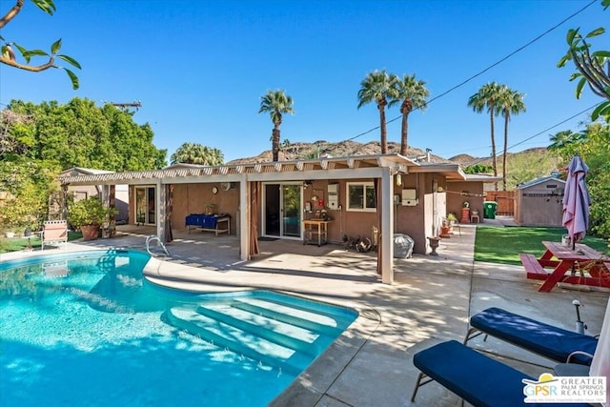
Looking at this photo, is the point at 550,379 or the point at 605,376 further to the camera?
the point at 550,379

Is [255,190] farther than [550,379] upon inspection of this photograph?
Yes

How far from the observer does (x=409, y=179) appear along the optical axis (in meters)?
9.41

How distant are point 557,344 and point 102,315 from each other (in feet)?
23.1

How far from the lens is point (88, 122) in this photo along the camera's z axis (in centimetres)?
2495

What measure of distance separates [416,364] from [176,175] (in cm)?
941

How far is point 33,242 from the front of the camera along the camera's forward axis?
1219cm

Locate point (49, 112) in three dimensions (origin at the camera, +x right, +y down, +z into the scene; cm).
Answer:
(-1922, -680, 2259)

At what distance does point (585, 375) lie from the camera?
2.32 meters

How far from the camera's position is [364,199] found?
34.3ft

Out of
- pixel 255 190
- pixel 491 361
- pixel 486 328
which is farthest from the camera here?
pixel 255 190

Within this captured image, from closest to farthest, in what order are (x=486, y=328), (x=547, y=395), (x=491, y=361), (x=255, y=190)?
(x=547, y=395)
(x=491, y=361)
(x=486, y=328)
(x=255, y=190)

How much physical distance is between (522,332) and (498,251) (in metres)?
7.89

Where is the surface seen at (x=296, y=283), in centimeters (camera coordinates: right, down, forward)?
(-18, 174, 655)

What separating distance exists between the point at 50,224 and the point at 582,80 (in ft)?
46.3

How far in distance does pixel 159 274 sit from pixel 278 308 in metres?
3.52

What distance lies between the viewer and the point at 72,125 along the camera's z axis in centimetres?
2373

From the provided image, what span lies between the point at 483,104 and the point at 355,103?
15.4 metres

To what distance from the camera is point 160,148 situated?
32188 millimetres

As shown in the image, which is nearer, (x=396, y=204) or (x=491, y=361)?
(x=491, y=361)

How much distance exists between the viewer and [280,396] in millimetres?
2930

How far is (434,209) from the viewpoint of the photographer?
11.3 metres

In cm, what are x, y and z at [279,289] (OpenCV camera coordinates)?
(-52, 177, 620)
